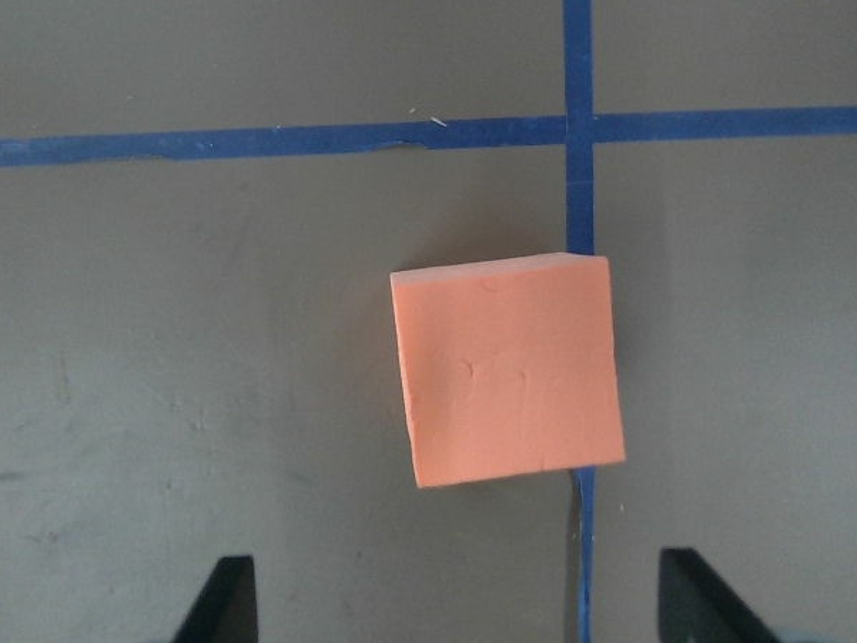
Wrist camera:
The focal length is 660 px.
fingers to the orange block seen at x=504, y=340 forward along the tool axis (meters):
0.029
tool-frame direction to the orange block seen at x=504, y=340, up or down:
up
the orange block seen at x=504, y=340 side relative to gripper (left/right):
right
